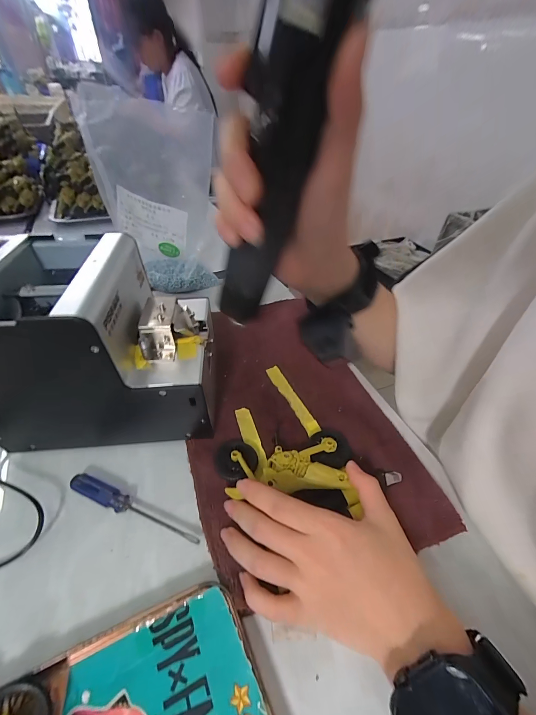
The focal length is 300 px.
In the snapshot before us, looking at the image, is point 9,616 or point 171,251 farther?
point 171,251

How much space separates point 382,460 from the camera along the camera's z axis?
0.263 meters

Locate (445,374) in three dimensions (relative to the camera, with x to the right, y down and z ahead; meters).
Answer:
(0.171, 0.020, 0.283)

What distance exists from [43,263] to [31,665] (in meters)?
0.294

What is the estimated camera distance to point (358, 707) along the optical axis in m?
0.157

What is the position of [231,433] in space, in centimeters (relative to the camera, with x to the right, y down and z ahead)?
(-3.4, 7.6, 28.3)

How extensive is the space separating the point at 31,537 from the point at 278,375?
0.253 m

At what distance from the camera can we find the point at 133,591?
19.8 cm

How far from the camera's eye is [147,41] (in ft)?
3.691

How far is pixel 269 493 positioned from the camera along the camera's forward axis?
0.205 meters

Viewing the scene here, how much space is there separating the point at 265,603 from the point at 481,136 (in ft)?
6.094

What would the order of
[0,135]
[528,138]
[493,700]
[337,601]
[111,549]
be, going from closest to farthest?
[493,700]
[337,601]
[111,549]
[0,135]
[528,138]

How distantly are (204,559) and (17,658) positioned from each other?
11.9 cm

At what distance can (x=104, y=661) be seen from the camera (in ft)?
0.562

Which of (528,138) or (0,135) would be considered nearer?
(0,135)

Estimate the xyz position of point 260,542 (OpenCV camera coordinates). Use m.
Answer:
(-0.005, 0.127, 0.192)

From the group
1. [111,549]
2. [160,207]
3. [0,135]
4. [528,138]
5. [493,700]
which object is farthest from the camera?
[528,138]

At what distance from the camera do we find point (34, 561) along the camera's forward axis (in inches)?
8.29

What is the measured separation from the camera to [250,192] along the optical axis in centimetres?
16.4

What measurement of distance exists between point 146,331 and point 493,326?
27.9 cm

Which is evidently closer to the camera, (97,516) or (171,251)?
(97,516)

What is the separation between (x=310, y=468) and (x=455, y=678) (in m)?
0.139

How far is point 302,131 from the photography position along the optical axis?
0.184 metres
